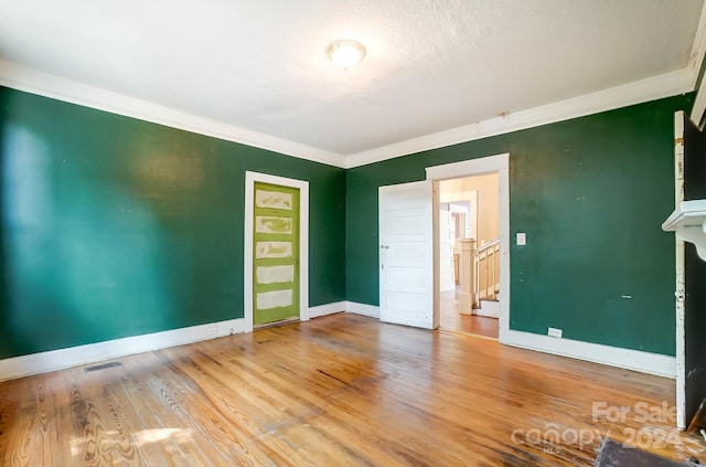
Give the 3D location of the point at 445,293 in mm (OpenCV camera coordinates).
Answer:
(2343, 1515, 7660)

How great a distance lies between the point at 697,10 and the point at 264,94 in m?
3.38

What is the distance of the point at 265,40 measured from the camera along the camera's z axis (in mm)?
2279

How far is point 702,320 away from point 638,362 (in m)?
1.06

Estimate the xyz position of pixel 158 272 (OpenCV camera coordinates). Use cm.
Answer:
(-222, 44, 344)

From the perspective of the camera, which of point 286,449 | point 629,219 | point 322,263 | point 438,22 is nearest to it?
point 286,449

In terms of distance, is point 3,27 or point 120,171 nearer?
point 3,27

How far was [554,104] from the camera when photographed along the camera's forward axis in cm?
335

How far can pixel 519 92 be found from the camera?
3090mm

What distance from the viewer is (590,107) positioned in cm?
315

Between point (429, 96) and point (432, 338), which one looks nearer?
point (429, 96)

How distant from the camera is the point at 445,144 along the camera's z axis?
4242 millimetres

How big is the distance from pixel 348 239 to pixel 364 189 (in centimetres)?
94

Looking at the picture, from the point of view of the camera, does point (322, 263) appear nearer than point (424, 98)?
No

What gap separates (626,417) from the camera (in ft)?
6.77

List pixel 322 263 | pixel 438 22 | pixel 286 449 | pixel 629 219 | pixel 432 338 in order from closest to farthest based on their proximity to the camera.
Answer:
pixel 286 449
pixel 438 22
pixel 629 219
pixel 432 338
pixel 322 263

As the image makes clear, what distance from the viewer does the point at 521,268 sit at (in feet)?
11.7

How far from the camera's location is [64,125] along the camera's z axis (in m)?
2.92

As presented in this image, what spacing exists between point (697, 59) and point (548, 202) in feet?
5.06

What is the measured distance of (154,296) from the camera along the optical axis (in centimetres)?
341

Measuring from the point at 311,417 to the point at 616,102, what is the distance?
401cm

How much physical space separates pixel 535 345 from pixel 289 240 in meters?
3.53

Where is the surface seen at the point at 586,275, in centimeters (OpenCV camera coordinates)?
(245, 44, 316)
